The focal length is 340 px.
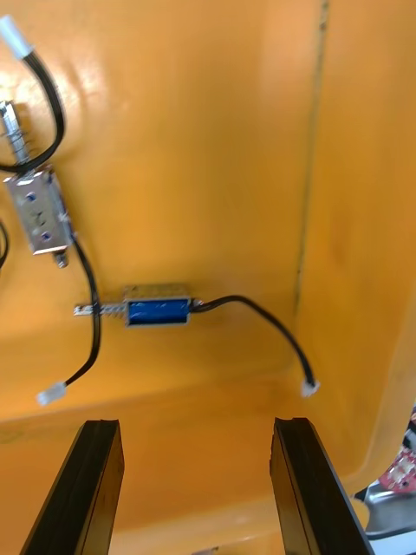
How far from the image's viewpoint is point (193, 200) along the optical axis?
15.0cm

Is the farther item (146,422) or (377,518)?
(377,518)

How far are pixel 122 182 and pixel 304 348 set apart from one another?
129mm

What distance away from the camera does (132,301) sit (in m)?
0.15

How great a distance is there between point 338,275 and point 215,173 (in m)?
0.07

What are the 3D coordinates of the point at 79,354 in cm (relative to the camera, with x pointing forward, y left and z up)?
(17.2, 6.1, -4.3)

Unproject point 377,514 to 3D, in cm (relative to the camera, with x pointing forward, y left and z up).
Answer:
(27.3, -14.4, -19.9)

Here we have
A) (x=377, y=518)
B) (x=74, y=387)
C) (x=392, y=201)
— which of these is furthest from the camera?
(x=377, y=518)

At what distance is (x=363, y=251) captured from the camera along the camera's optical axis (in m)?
0.13

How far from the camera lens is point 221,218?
0.16m

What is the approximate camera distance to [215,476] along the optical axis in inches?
6.06

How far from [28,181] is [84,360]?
0.312 feet

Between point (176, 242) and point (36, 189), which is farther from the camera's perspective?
point (176, 242)

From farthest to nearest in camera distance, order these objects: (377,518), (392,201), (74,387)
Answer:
(377,518) → (74,387) → (392,201)

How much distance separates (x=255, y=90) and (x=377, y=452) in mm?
161

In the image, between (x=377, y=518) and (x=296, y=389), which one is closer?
(x=296, y=389)

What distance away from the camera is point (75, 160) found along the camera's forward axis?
13.3 centimetres

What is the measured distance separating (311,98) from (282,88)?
1.4cm

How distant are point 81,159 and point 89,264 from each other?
0.04 m

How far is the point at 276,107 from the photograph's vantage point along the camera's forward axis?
0.14 m

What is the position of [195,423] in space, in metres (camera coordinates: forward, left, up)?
(0.178, 0.002, -0.081)

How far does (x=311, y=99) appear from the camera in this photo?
0.14m

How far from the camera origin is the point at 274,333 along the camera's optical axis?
0.19 metres
